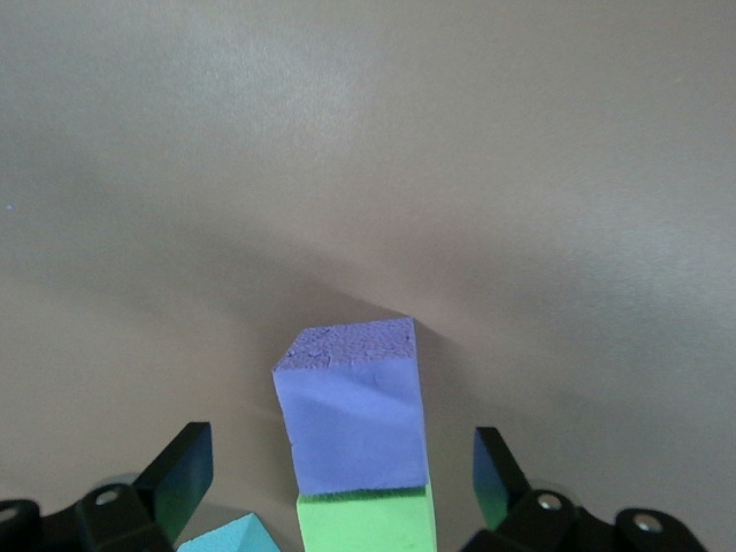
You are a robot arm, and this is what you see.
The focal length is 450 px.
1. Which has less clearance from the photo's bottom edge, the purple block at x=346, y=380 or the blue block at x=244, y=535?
the blue block
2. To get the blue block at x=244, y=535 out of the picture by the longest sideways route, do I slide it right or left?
right
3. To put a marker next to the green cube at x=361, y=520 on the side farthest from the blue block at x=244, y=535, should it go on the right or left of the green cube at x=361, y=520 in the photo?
right
